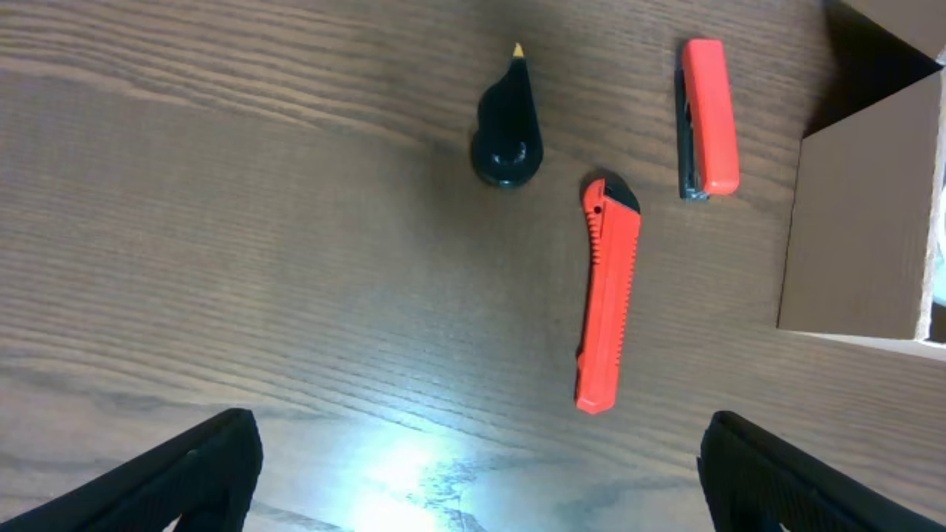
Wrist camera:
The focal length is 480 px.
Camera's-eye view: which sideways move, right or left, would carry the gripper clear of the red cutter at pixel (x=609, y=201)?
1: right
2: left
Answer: 2: left
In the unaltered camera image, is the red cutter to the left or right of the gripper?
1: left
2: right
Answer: 2: right
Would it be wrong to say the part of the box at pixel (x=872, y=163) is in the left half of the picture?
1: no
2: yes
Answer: 2: yes
